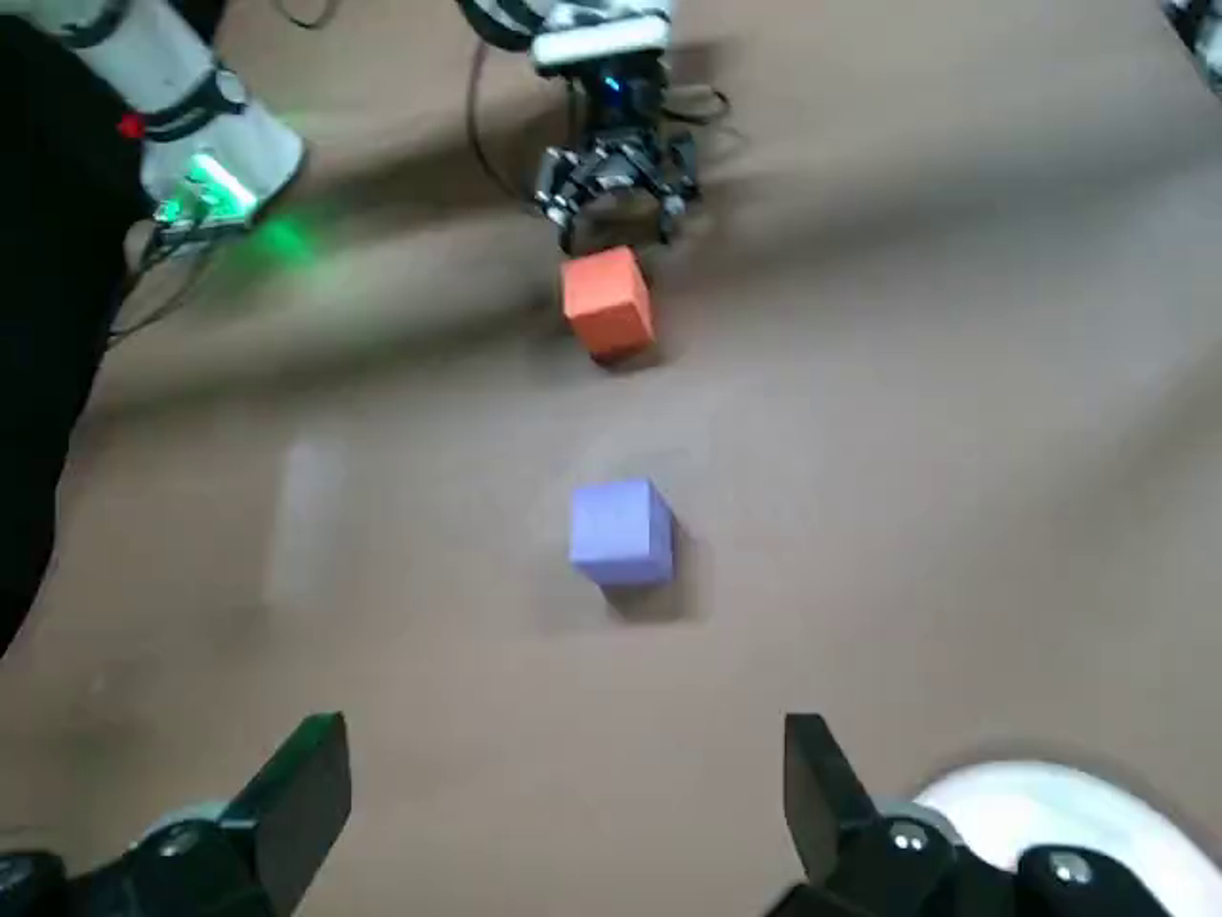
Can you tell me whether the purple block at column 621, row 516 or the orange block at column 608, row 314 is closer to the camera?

the purple block

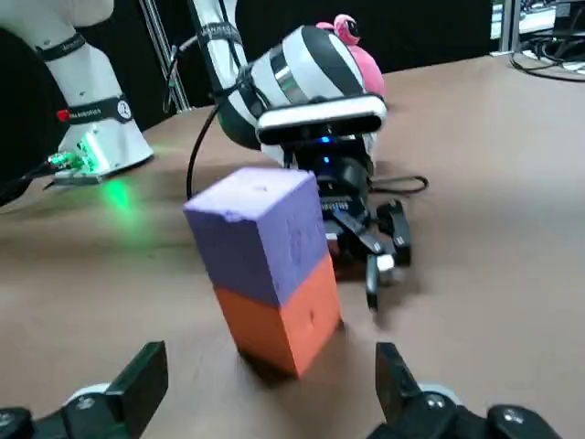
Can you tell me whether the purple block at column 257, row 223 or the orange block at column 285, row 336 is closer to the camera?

the purple block

